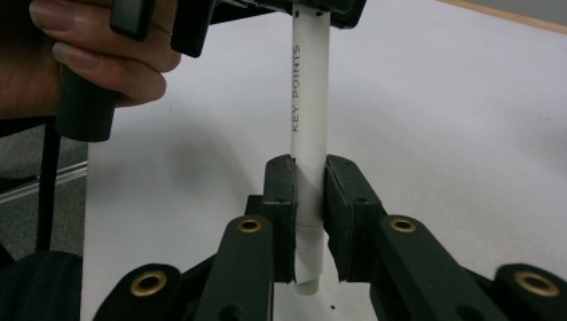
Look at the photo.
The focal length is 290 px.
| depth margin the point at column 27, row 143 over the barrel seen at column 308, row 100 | 1292 millimetres. |
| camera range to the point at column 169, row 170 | 207 millimetres. |
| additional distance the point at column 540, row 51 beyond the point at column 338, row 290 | 166 millimetres. |
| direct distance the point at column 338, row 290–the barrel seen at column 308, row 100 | 97 millimetres. |
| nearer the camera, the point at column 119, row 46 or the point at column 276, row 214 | The point at column 276, row 214. |
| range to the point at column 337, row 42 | 366 millimetres. |
